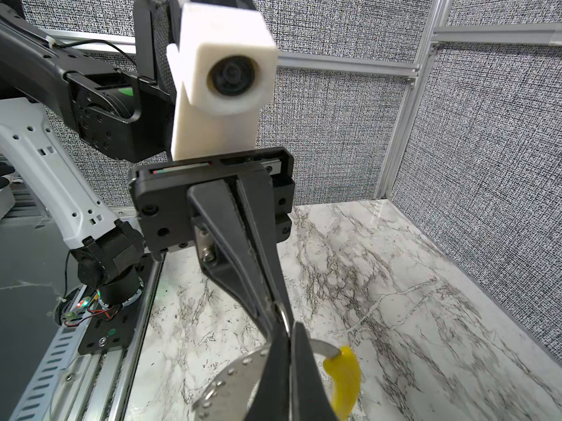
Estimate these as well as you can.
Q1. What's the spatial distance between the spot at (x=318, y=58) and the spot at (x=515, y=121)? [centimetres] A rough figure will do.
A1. around 46 centimetres

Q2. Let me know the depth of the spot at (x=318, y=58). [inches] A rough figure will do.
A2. around 24 inches

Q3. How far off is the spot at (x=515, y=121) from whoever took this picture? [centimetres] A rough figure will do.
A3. around 47 centimetres

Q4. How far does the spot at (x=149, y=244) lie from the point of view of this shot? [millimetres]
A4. around 150 millimetres

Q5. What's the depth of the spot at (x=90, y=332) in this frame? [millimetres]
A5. around 414 millimetres

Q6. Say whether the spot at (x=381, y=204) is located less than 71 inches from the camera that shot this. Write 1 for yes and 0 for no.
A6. 1

